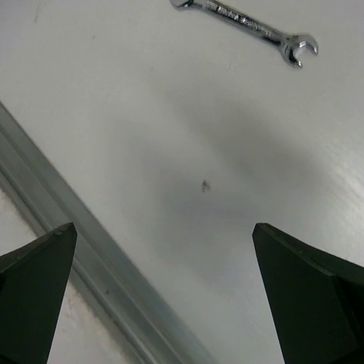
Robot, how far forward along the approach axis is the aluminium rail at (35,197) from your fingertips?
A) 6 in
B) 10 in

A) 6 in

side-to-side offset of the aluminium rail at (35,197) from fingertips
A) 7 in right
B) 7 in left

B) 7 in left

